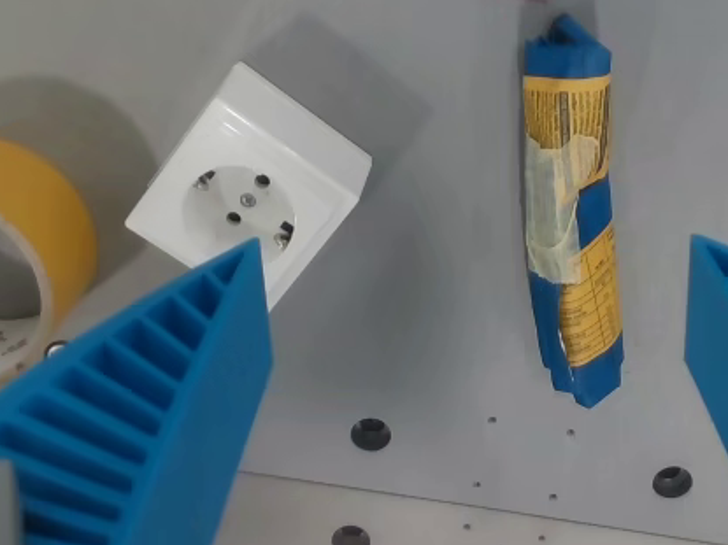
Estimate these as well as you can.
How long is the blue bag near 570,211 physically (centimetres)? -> about 15.5 centimetres
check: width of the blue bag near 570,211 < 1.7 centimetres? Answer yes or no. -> no
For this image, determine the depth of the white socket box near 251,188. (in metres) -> about 0.390 metres
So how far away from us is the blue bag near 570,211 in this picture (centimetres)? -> about 39.7 centimetres
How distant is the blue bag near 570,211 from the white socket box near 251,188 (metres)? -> about 0.119 metres
